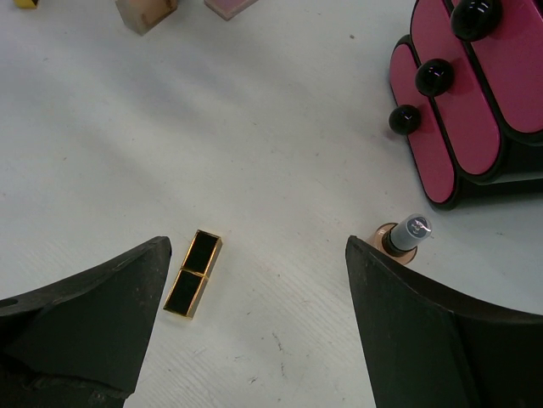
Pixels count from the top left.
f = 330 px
> My fingers vs the small tan bottle: how far apart, left to right? Roughly is fine. Answer in a sentence.
Seen from the wrist camera, the small tan bottle is offset from the fingertips by 99 mm to the right.
> How far laterally do the gripper fingers have to travel to be aligned with the pink drawer @ (436, 170)? Roughly is fine. Answer in a sentence.
Laterally, the pink drawer @ (436, 170) lies away from the gripper tips by 160 mm to the right.
> Depth estimate for the small tan bottle, please. Roughly is fine. Answer in a sentence.
The camera sees the small tan bottle at a depth of 247 mm.
> Estimate how far from the lens the pink drawer @ (436, 170) is. Roughly is fine. Answer in a sentence.
Along the camera's viewing axis, the pink drawer @ (436, 170) is 311 mm out.
